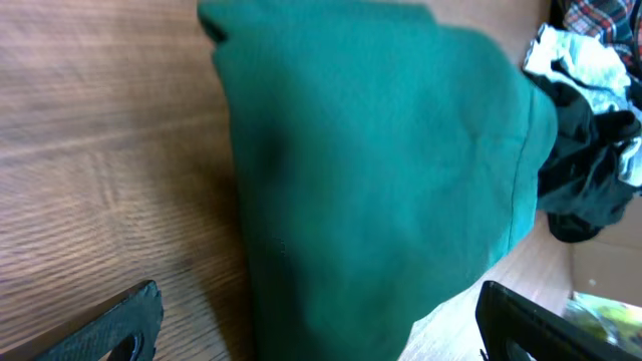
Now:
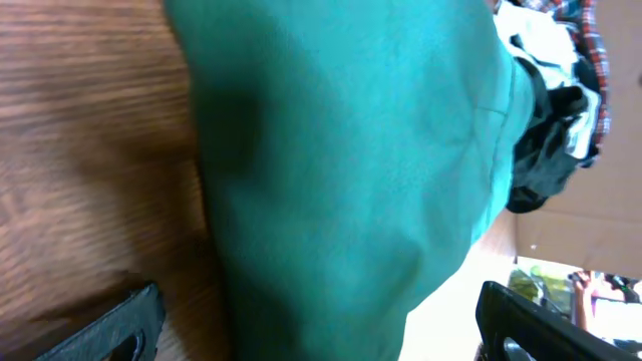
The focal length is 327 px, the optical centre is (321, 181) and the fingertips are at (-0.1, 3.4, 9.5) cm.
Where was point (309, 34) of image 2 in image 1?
[315, 82]
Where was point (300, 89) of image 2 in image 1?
[306, 124]
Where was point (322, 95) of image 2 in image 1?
[324, 129]
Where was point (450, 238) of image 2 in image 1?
[455, 250]
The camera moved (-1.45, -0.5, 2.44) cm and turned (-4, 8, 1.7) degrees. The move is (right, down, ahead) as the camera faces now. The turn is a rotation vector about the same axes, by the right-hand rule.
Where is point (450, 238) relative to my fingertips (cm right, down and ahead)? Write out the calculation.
Match in image 1: (455, 250)
Lens distortion: small
With the camera's turn undone = (455, 250) rotated by (4, -8, -1.7) degrees = (405, 221)
Shift in x = 405 - 450 = -45 px
Pixels from centre = 405 - 321 = 84 px
Depth = (focal length × move right - pixels from centre × move ahead) / shift = (327 × (-1.45) - 84 × 2.44) / (-45) = (-474.15 - 204.96) / (-45) = -679.11 / (-45) = 15.1 cm
Right of the camera = (x - centre x) × depth / focal length = (450 - 321) × 15.1 / 327 = 6.0 cm
Down from the camera = (y - centre y) × depth / focal length = (238 - 181) × 15.1 / 327 = 2.6 cm
From the fingertips = (right, down, depth) - fingertips = (6.0, 2.6, 15.1) - (-0.1, 3.4, 9.5) = (6.1, -0.8, 5.6) cm
If I closed now, would that point be between the fingertips? no
